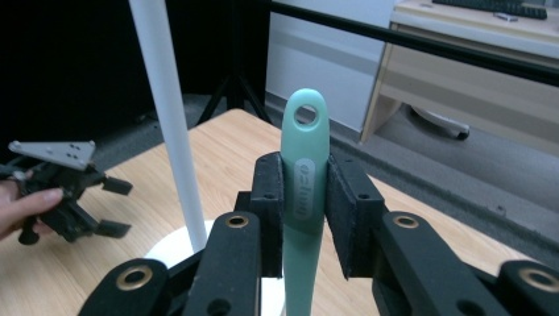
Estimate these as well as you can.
Input: Estimate how far from the lens pixel (401, 233) is. In cm, please.
Output: 6.4 cm
Input: Between the handle near (303, 198) and pixel (510, 196), how far is it, in cm?
Output: 173.0 cm
Input: distance camera the handle near (303, 198)
In cm, please.
Output: 10.4 cm
Input: Report the depth value at pixel (510, 196). In cm, please.
Output: 139.9 cm
Input: I need to know which is nearer the camera, pixel (19, 198) or pixel (153, 137).
Output: pixel (19, 198)
Input: Which is closest to the camera between pixel (418, 233) and pixel (41, 248)?
Output: pixel (418, 233)
Input: Camera distance of pixel (292, 163), in cm?
Output: 9.8 cm
